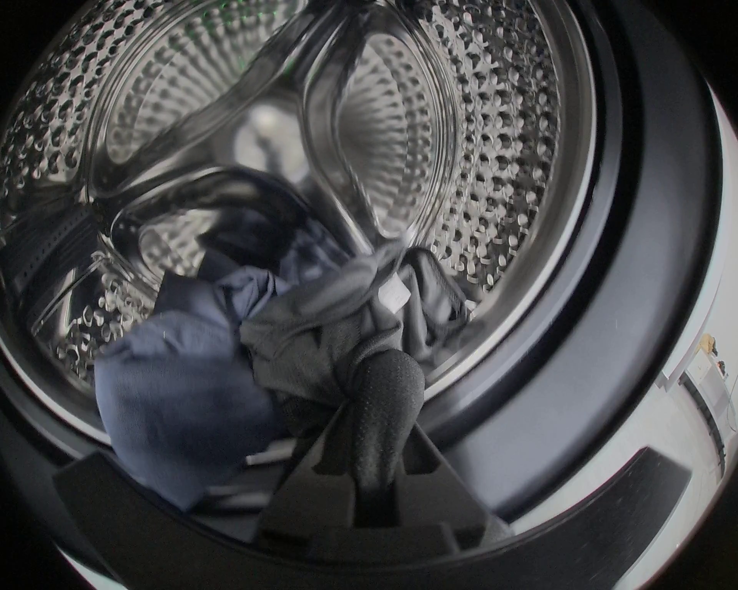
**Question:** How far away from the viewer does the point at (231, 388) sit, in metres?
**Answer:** About 0.095 m from the camera.

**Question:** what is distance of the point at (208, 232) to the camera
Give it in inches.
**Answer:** The depth is 8.5 in.

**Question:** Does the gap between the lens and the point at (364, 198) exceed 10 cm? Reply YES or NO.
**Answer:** YES

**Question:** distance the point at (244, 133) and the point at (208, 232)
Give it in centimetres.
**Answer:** About 13.6 cm apart.

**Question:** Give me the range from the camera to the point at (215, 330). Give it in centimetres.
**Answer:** I'd say 12.3 cm.

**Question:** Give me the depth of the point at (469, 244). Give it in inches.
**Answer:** Estimated at 11.8 in.

